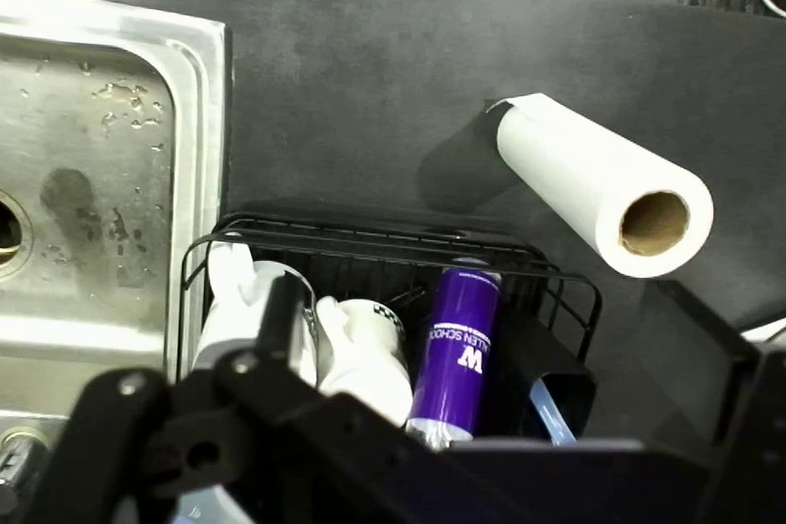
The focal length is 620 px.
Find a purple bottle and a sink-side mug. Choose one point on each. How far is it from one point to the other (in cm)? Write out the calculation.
Purple bottle: pixel (455, 347), depth: about 44.0 cm
Sink-side mug: pixel (229, 324), depth: about 41.1 cm
Offset across the image: about 15.6 cm
Depth offset = 44.0 - 41.1 = 2.9 cm
Straight-line distance = sqrt(offset across the image^2 + depth offset^2) = sqrt(15.6^2 + 2.9^2) = 15.9 cm
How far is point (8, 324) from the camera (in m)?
0.70
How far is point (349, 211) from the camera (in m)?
0.54
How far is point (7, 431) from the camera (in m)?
0.60
